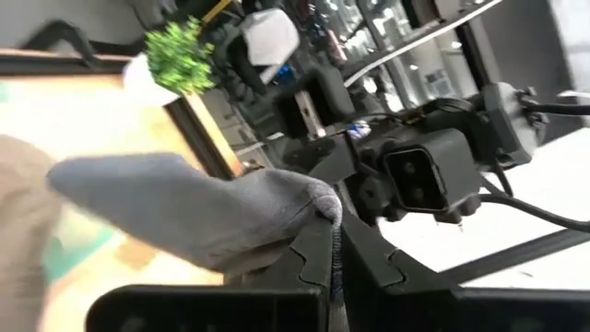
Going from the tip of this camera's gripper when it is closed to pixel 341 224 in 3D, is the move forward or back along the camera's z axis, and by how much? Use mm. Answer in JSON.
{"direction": "back", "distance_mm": 21}

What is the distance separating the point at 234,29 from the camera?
10.196 feet

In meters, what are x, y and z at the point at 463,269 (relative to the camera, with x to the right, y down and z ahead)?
(0.386, 0.236, 0.692)

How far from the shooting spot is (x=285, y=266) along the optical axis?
0.209 ft

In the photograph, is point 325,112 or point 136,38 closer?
point 325,112

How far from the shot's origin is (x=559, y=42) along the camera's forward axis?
109.61 inches

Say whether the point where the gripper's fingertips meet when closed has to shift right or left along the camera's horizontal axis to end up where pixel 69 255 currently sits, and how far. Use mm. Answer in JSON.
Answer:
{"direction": "left", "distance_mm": 234}

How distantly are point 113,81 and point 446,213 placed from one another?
1.906 ft

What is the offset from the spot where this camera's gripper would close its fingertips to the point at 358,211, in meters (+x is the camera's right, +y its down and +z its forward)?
(0.036, 0.014, 0.120)

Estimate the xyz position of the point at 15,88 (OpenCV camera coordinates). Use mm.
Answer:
(-349, -98, 365)

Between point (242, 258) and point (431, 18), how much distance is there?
345.6 centimetres

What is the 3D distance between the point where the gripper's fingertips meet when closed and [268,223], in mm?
22

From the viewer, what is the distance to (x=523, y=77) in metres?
2.912

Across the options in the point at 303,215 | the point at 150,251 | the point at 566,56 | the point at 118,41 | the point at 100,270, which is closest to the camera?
the point at 303,215

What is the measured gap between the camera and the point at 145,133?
553 mm

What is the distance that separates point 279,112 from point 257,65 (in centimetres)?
319.4

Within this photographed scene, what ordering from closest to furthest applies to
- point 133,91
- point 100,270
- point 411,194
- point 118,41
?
point 411,194
point 100,270
point 133,91
point 118,41

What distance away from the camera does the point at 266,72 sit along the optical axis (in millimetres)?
3268

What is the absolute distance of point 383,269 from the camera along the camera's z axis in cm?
6.2

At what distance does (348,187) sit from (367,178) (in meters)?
0.016

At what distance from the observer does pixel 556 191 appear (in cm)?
283.0

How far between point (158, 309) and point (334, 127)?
0.200 meters

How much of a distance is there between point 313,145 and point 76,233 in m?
0.260

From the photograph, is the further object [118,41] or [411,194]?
[118,41]

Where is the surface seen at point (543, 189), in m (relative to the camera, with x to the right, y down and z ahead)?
(2.411, 0.204, 2.901)

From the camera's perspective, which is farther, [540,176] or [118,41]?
[540,176]

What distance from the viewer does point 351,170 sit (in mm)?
210
